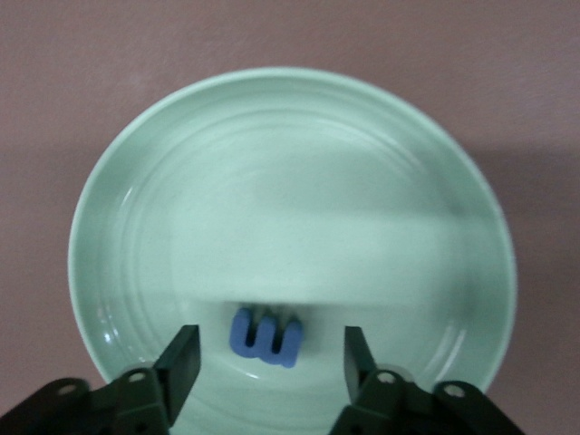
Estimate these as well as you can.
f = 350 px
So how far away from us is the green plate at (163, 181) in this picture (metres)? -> 0.168 metres.
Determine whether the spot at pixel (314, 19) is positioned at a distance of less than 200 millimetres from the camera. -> Yes.
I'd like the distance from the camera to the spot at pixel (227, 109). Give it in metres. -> 0.151 metres.
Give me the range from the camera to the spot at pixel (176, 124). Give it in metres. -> 0.151 metres.
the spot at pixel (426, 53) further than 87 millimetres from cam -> Yes.
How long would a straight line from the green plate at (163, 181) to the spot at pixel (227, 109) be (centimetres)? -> 4.8 centimetres.
